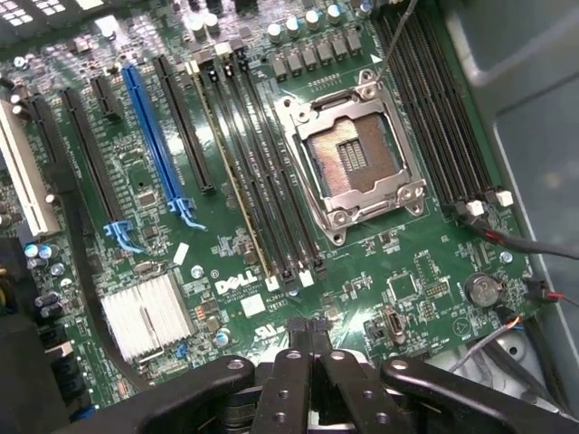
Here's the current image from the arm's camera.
Depth estimate for the spot at (478,254), please. -> Roughly 23.9 centimetres.
Let me check the distance from the green motherboard at (362,263) to the spot at (478,254). -> Roughly 8.0 centimetres.
How far into the scene is the spot at (428,18), counting from the camera? -> Roughly 23.8 centimetres.
How far from the spot at (477,20) is the spot at (464,34)? -> Roughly 1.5 centimetres.
Give me the depth of the green motherboard at (362,263). -> Roughly 23.6 centimetres.
Distance of the spot at (428,18) relative to the spot at (577,240)? -> Roughly 16.9 centimetres.
Given 9.8 centimetres, is the spot at (577,240) nearer the camera than that? -> No.
Report the depth value at the spot at (99,149). -> Roughly 22.8 centimetres.
